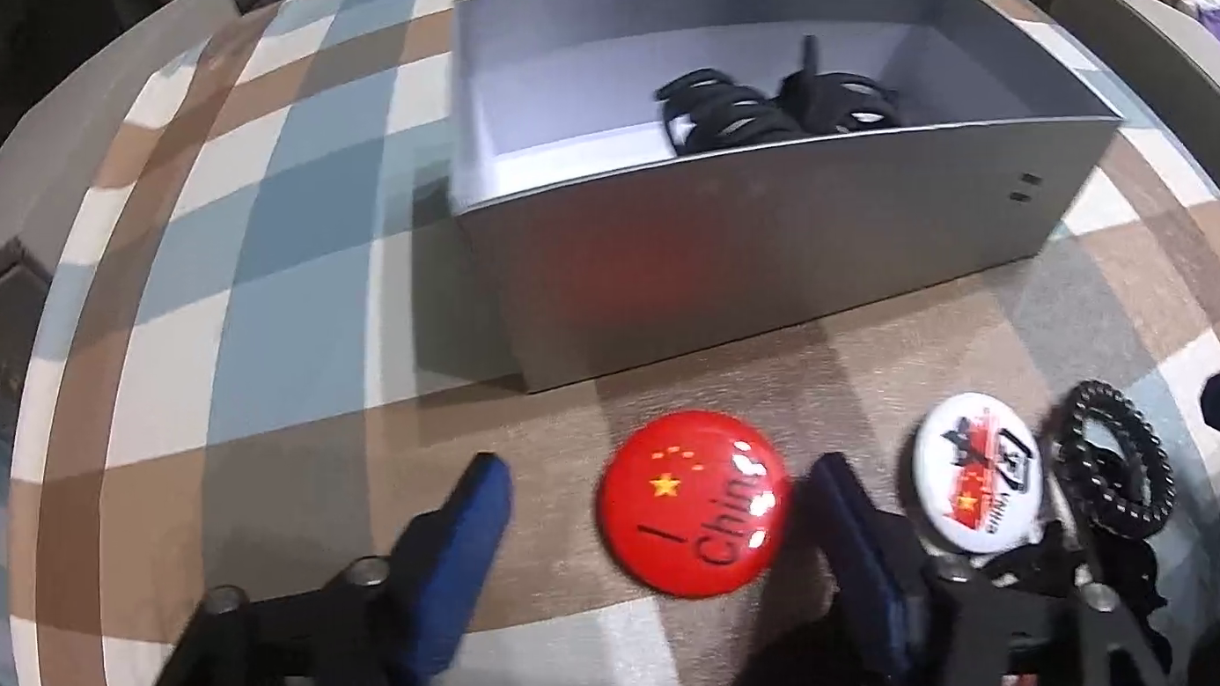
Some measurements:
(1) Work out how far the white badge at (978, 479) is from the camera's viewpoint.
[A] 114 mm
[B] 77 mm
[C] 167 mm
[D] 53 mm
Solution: A
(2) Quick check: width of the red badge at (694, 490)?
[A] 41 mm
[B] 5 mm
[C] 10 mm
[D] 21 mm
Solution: A
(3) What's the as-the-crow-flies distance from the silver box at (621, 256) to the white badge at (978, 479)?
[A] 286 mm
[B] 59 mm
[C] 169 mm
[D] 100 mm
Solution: D
